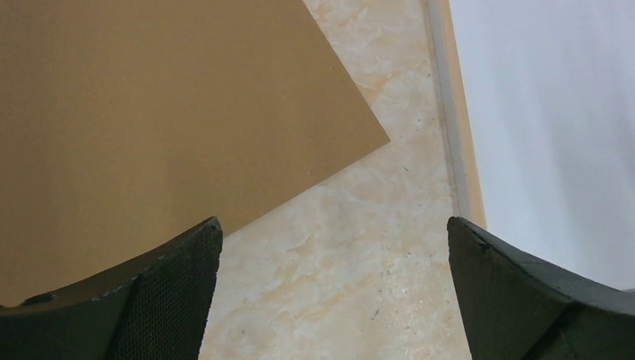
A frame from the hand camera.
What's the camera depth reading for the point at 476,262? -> 11.6 cm
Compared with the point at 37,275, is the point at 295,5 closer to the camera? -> No
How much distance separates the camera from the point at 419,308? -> 36.8 cm
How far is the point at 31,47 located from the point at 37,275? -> 20.3 cm
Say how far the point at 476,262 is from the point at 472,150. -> 31.9 cm
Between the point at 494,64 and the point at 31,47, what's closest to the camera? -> The point at 31,47
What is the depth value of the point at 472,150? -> 40.7 cm
